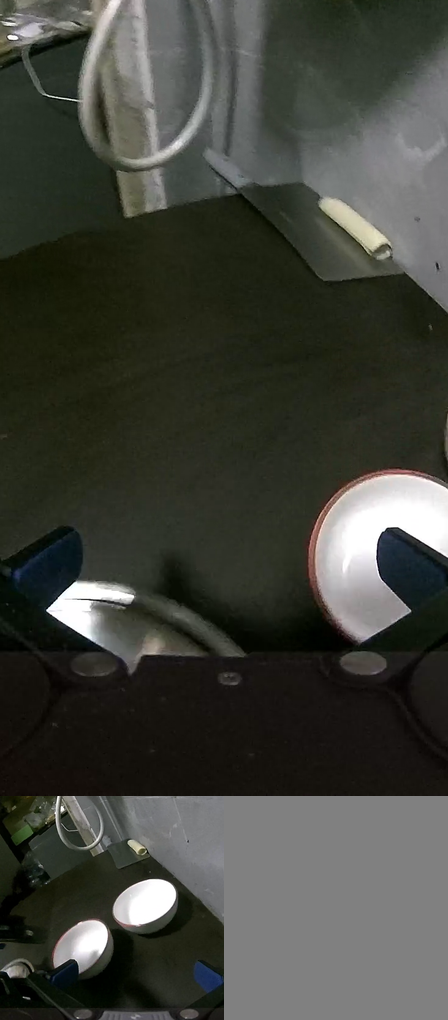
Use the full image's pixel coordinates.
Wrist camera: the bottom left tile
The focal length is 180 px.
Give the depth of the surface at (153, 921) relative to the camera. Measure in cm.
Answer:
Looks like 19.4cm.
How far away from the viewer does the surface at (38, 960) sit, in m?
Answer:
The depth is 0.304m.
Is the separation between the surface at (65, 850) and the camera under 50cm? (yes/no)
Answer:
no
